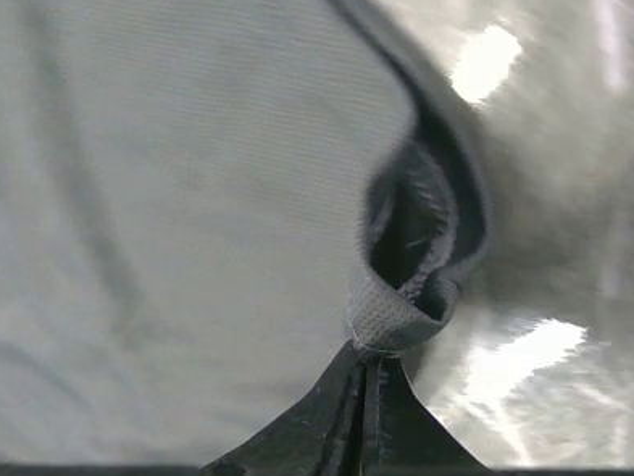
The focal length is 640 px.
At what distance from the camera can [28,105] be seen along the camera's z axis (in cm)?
21.5

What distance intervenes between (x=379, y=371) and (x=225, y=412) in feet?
0.394

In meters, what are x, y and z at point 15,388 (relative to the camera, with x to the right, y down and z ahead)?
(-0.139, 0.070, 0.307)

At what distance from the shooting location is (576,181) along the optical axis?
12.5cm

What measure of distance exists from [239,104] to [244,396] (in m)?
0.098

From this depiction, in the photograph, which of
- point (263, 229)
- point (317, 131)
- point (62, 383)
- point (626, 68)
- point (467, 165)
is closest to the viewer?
point (626, 68)

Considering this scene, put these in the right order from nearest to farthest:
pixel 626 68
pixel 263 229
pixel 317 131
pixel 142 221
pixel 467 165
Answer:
pixel 626 68 → pixel 467 165 → pixel 317 131 → pixel 263 229 → pixel 142 221

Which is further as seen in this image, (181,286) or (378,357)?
(181,286)

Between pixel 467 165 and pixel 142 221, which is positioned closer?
pixel 467 165

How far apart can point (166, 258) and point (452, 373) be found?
0.098 m

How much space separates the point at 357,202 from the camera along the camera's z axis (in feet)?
0.513

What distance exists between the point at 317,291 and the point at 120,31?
0.087 meters

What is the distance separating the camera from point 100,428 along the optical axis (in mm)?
278

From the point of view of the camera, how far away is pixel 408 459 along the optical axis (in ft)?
0.254

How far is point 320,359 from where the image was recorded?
186mm

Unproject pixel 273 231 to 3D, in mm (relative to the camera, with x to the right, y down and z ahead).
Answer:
(-12, -2, 177)

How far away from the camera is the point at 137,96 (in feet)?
0.611

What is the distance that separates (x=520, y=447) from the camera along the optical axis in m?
0.158

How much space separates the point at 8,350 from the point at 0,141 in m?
0.107

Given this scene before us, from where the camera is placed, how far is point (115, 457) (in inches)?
11.09

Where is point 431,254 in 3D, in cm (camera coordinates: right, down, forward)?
(2.7, 0.4, 14.5)

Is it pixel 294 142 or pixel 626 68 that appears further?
pixel 294 142

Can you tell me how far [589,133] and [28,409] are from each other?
28.5 cm
